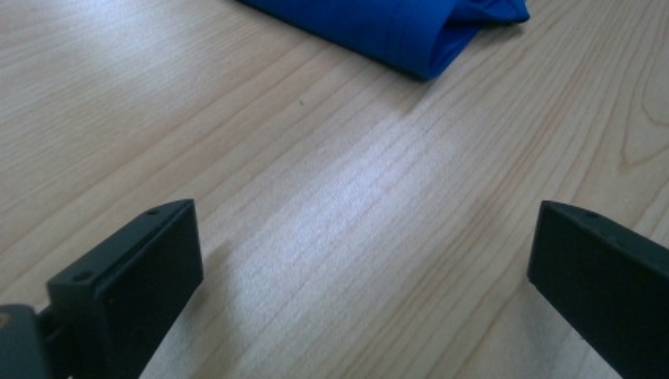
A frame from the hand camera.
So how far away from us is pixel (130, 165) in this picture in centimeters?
~12.0 cm
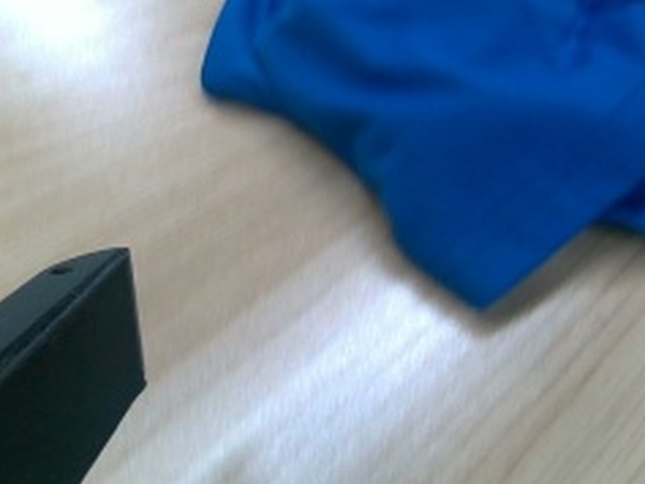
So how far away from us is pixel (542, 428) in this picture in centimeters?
~13.8 cm
